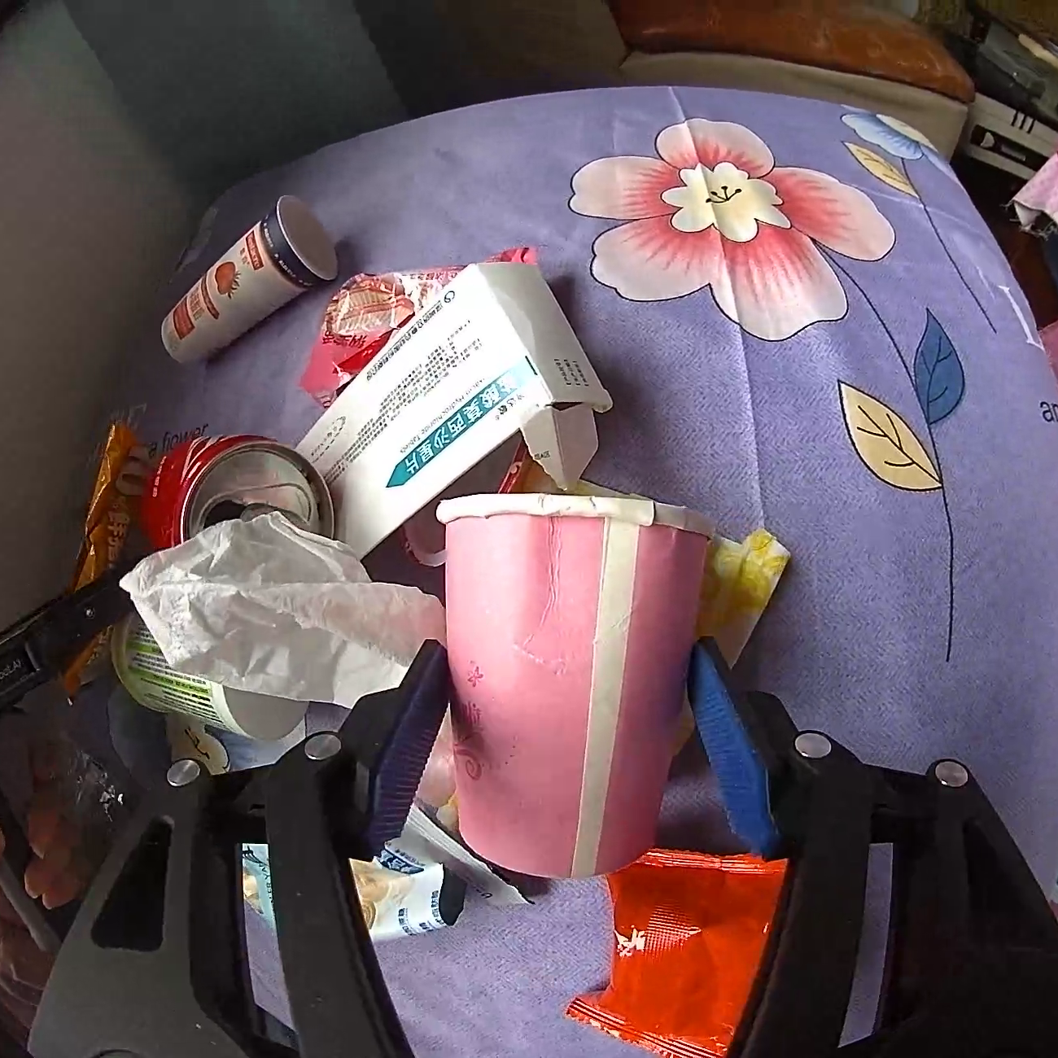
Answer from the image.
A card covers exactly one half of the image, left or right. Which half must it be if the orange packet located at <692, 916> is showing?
Left

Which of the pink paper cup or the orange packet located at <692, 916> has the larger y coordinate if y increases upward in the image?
The pink paper cup

